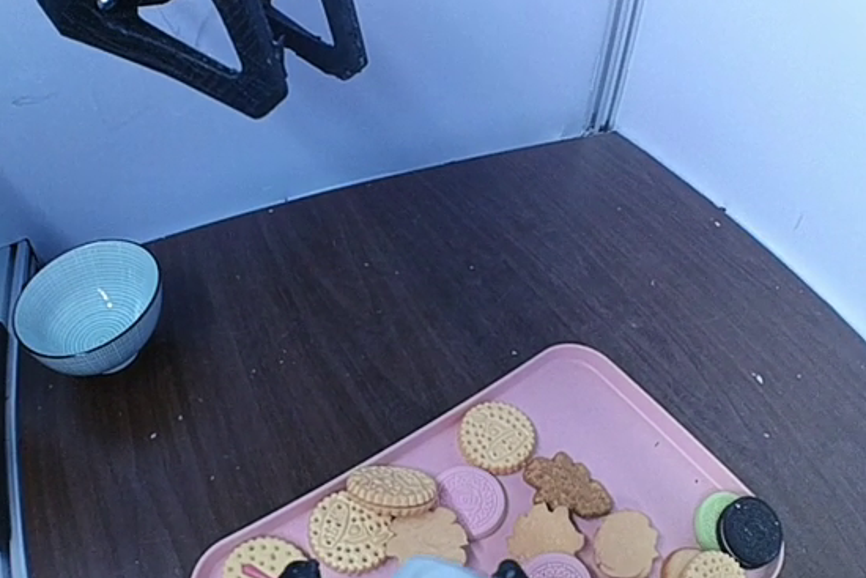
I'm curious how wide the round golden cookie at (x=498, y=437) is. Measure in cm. 4.7 cm
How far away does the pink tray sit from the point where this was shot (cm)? 33.4 cm
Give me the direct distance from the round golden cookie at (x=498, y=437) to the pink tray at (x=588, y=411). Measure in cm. 7.1 cm
